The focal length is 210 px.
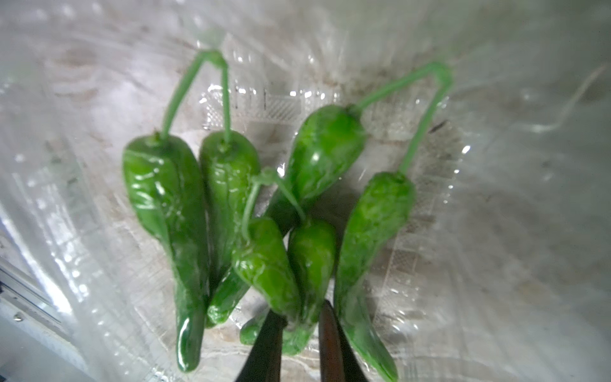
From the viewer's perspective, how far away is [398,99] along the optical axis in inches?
2.72

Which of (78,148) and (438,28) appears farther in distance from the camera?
(78,148)

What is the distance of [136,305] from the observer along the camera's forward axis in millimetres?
168

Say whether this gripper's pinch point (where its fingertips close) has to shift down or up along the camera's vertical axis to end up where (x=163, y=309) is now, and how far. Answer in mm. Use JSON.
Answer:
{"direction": "down", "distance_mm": 34}

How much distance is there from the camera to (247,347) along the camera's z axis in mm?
68

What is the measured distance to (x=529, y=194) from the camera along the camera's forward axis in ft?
0.23

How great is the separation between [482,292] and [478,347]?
0.104ft

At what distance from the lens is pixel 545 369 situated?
9.3cm

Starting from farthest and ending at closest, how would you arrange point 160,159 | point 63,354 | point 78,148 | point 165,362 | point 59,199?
point 63,354, point 165,362, point 59,199, point 78,148, point 160,159

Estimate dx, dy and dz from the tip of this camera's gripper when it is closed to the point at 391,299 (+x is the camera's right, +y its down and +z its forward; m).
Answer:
(0.042, -0.002, 0.006)

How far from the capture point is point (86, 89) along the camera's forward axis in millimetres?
100

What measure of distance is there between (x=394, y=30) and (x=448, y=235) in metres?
0.07

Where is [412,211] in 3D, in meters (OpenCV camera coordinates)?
(0.043, 0.008, 0.082)

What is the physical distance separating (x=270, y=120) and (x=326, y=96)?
23 mm

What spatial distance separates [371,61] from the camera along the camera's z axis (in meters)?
0.07

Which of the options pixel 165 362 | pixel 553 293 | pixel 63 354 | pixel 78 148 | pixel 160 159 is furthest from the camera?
pixel 63 354

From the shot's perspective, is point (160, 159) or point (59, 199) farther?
point (59, 199)

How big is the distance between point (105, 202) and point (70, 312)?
17.2 cm

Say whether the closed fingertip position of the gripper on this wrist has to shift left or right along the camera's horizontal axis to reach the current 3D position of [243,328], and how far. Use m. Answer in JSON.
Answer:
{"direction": "left", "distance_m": 0.036}

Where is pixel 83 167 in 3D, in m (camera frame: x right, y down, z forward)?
(-0.124, -0.011, 0.122)

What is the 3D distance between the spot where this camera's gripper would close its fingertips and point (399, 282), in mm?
45

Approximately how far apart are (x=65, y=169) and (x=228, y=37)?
0.433 ft

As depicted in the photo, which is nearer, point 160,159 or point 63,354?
point 160,159

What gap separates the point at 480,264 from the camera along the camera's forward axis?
0.08 metres

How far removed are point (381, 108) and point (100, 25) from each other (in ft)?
0.38

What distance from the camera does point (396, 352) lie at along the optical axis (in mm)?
114

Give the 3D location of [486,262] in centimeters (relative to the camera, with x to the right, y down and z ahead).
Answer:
(7.1, 2.6, 8.2)
